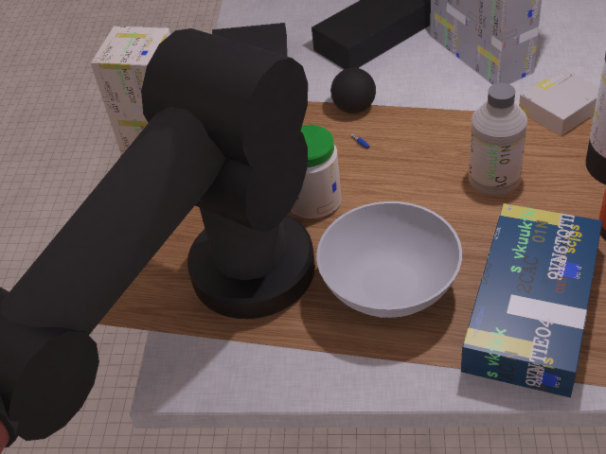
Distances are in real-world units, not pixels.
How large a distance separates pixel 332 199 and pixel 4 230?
1.385 metres

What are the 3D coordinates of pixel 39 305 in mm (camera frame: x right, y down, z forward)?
(-238, 70, 771)

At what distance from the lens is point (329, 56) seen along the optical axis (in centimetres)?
125.6

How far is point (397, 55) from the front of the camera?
4.113 feet

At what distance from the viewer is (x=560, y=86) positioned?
1.121 m

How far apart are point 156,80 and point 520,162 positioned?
45.2 cm

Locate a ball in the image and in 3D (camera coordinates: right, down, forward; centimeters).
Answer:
(353, 90), at (6.7, -18.0, 112.4)

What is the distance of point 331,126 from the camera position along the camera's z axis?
1156mm

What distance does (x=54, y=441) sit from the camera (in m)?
1.718

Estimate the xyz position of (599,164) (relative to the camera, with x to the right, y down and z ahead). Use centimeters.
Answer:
(35.3, -7.5, 101.7)

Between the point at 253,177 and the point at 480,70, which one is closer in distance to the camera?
the point at 253,177

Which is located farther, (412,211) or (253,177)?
(412,211)

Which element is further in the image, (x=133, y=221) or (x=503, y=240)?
(x=503, y=240)

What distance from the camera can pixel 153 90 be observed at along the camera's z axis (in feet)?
2.613

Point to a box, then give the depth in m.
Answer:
(368, 29), 1.231 m

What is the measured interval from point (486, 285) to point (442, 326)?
6.6cm

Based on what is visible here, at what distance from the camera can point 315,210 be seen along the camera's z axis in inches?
40.18

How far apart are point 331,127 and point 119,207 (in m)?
0.447

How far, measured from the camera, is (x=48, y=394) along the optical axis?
0.778m
